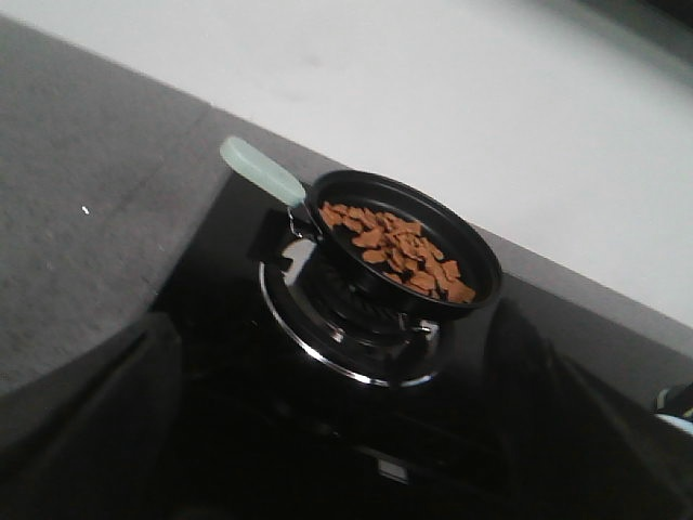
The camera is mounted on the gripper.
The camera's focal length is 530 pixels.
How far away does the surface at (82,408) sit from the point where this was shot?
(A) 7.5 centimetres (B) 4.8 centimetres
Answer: (A)
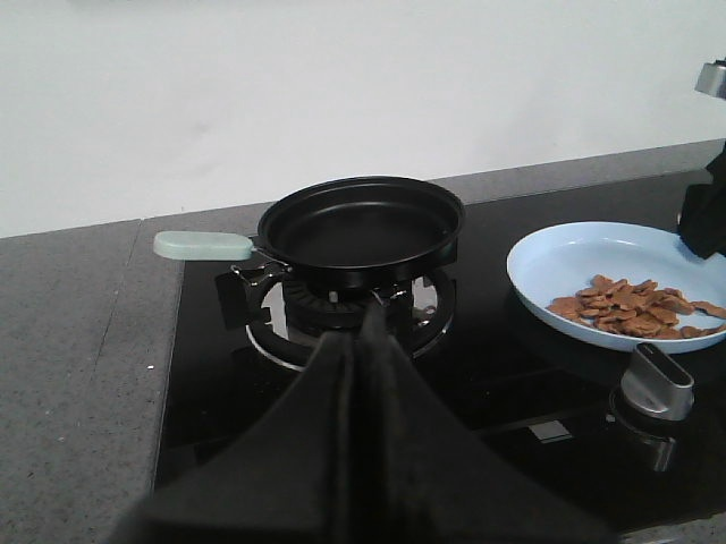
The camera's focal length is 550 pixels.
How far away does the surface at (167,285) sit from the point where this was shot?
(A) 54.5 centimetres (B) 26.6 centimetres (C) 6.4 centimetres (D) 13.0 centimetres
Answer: (A)
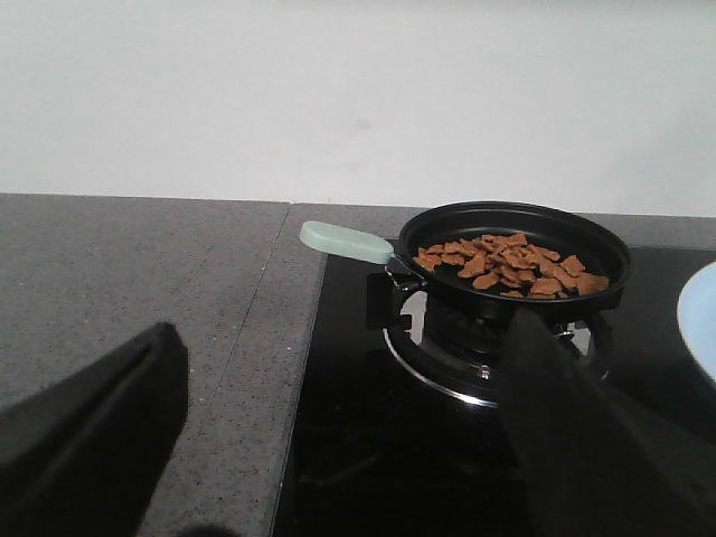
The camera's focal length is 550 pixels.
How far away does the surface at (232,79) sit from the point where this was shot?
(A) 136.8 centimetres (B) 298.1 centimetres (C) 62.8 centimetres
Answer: (C)
